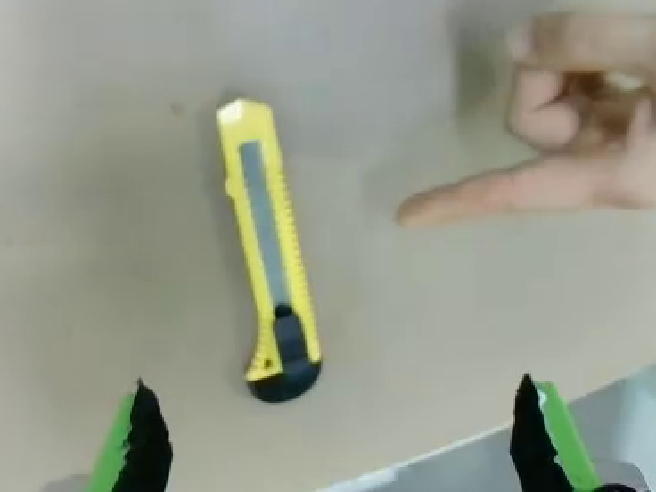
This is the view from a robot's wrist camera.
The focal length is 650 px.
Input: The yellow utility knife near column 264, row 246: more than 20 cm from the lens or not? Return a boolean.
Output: True
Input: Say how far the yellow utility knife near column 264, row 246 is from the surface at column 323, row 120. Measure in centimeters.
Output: 6.0 cm
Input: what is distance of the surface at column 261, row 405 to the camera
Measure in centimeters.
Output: 31.6 cm
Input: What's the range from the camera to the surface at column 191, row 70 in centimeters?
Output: 24.8 cm
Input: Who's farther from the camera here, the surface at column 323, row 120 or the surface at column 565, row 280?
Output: The surface at column 565, row 280
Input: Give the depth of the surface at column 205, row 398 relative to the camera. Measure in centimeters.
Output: 30.5 cm
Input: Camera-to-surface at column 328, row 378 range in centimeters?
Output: 32.3 cm
